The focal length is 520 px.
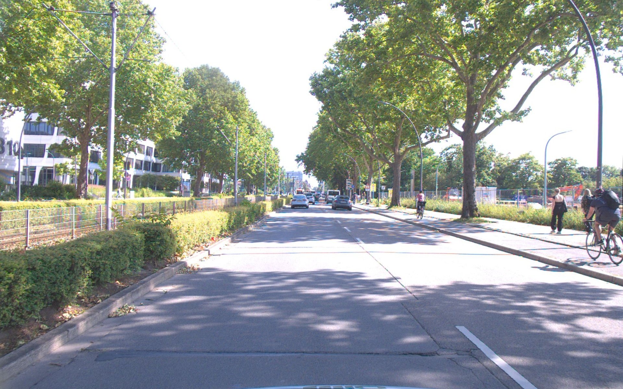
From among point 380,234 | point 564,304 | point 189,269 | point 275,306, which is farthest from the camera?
point 380,234

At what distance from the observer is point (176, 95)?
54.4m

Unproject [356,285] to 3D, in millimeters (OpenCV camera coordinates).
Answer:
(678, 1530, 8935)

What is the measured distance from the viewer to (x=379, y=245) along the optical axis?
1619 centimetres

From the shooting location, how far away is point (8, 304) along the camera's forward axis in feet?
15.3

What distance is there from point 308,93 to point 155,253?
46.2 meters

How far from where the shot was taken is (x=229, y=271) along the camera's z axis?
34.8ft

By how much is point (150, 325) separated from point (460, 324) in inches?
146

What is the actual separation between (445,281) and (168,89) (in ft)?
147

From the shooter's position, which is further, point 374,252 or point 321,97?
point 321,97

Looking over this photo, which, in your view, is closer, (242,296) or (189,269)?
(242,296)

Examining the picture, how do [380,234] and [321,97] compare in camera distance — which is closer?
[380,234]

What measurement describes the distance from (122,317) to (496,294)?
18.5 feet

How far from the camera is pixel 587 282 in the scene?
1015 cm

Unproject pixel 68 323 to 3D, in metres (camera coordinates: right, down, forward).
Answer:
(-2.75, 1.39, 5.80)

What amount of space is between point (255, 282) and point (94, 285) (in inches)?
121

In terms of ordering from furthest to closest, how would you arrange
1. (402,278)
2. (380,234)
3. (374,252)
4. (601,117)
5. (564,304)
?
(380,234)
(601,117)
(374,252)
(402,278)
(564,304)

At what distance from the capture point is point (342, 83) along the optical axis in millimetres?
50717

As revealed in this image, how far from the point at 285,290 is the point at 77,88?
151 feet

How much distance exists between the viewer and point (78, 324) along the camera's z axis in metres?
5.80

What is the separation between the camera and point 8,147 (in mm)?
57887

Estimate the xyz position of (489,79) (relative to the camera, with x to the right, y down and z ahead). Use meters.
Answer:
(8.70, -5.38, 26.35)

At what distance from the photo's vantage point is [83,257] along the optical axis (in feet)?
20.7
